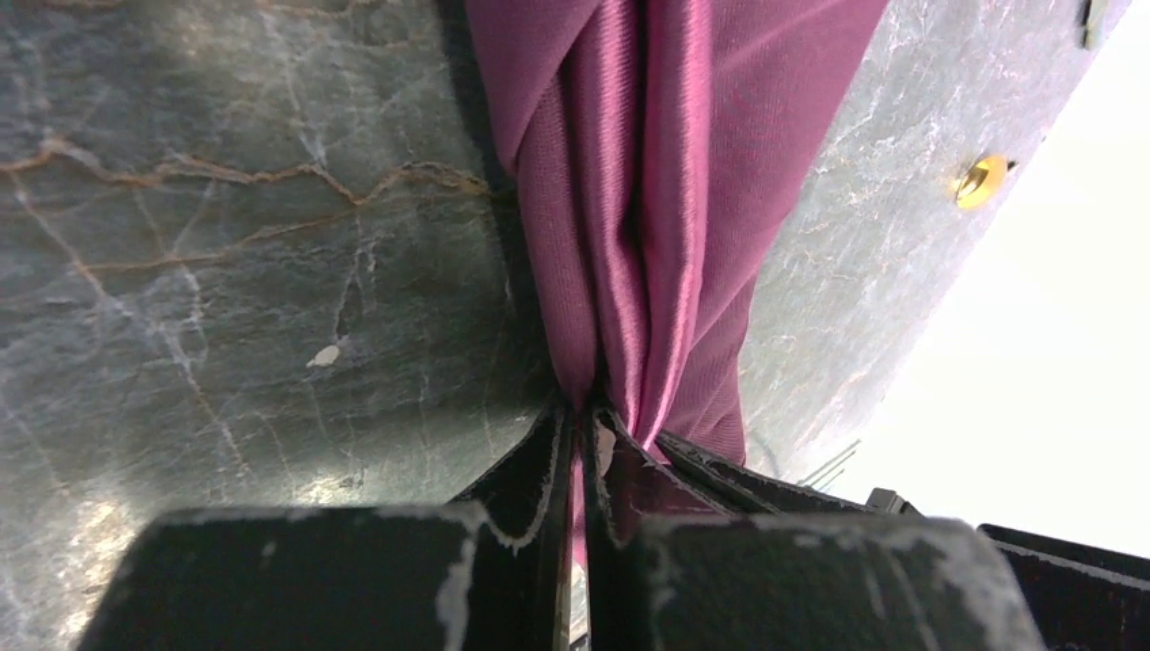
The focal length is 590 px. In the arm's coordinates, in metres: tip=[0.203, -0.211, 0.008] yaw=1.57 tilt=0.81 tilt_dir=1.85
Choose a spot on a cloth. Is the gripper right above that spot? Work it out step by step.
Cloth: at (665, 101)
Where the gripper would land: (565, 392)
Error right in the picture ≈ 0.015 m
Error up in the picture ≈ 0.074 m
Picture right, in the arm's axes = (cos(yaw), sin(yaw)) = (cos(1.57), sin(1.57)) = (0.001, 1.000)
Picture up, in the arm's axes = (-sin(yaw), cos(yaw)) = (-1.000, 0.001)
Move = error right · picture right + error up · picture up = 0.015 · (0.001, 1.000) + 0.074 · (-1.000, 0.001) = (-0.074, 0.015) m
Goal = tip + move = (0.203, -0.211) + (-0.074, 0.015) = (0.129, -0.196) m
Distance to move = √((-0.074)² + 0.015²) = 0.076 m
Lined up (within 0.02 m)? 0.076 ≥ 0.02, so no
